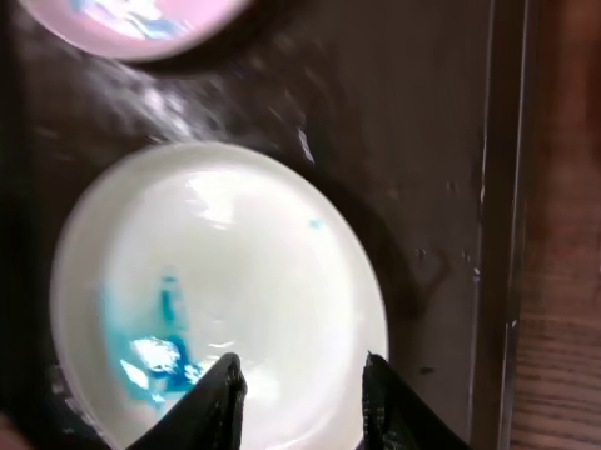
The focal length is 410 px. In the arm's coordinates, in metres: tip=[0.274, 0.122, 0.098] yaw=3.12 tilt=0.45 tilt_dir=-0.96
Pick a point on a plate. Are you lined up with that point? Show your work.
Plate: at (212, 256)
Where the gripper would land: (361, 282)
Offset right in the image ≈ -0.080 m
Offset up in the image ≈ 0.008 m
Image right, in the arm's axes = (cos(yaw), sin(yaw)) = (cos(3.12), sin(3.12)) = (-1.000, 0.022)
Image up, in the arm's axes = (-sin(yaw), cos(yaw)) = (-0.022, -1.000)
Move = offset right × image right + offset up × image up = -0.080 × (-1.000, 0.022) + 0.008 × (-0.022, -1.000) = (0.080, -0.010) m
Target = tip + move = (0.274, 0.122) + (0.080, -0.010) = (0.354, 0.112) m
Distance to move = √(0.080² + (-0.010)²) = 0.081 m
Lined up (within 0.02 m)? 0.081 ≥ 0.02, so no
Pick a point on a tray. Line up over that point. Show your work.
Tray: at (364, 88)
Where the gripper would land: (361, 282)
Offset right in the image ≈ -0.001 m
Offset up in the image ≈ 0.092 m
Image right, in the arm's axes = (cos(yaw), sin(yaw)) = (cos(3.12), sin(3.12)) = (-1.000, 0.022)
Image up, in the arm's axes = (-sin(yaw), cos(yaw)) = (-0.022, -1.000)
Move = offset right × image right + offset up × image up = -0.001 × (-1.000, 0.022) + 0.092 × (-0.022, -1.000) = (-0.001, -0.092) m
Target = tip + move = (0.274, 0.122) + (-0.001, -0.092) = (0.273, 0.030) m
Distance to move = √((-0.001)² + (-0.092)²) = 0.092 m
Lined up before the move (within 0.02 m)? 0.092 ≥ 0.02, so no
